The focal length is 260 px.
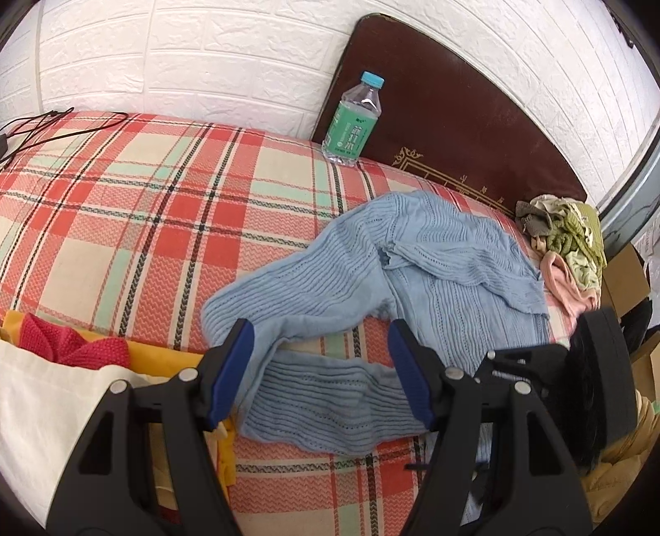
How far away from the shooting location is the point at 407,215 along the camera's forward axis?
319 millimetres

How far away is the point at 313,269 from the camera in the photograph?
0.793 feet

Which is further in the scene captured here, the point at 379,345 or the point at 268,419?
the point at 379,345

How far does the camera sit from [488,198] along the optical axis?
0.504 metres

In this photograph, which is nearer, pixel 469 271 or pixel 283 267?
pixel 283 267

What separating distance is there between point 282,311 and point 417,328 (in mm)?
133

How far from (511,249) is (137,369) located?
1.942 ft

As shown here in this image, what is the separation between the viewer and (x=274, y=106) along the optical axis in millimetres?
346

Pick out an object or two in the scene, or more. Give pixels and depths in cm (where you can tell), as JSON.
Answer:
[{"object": "light blue ribbed knit sweater", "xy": [434, 263], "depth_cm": 30.0}, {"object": "brown headboard", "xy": [455, 115], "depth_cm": 34.7}, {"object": "water bottle", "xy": [355, 118]}, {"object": "plaid bedcover", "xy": [144, 197], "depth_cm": 21.7}]

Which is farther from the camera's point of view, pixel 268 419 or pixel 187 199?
pixel 187 199

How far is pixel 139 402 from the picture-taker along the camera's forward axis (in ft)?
0.189

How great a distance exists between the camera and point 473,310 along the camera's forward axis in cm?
29.5

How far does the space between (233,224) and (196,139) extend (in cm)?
17.5

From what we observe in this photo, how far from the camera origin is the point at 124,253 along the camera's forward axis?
181 mm

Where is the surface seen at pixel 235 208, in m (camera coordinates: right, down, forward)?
(-0.100, -0.063, 0.254)

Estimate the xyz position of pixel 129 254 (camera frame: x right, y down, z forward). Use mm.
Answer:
(-184, -11, 182)

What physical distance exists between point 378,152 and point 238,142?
23.7 cm

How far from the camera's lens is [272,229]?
25.7 cm
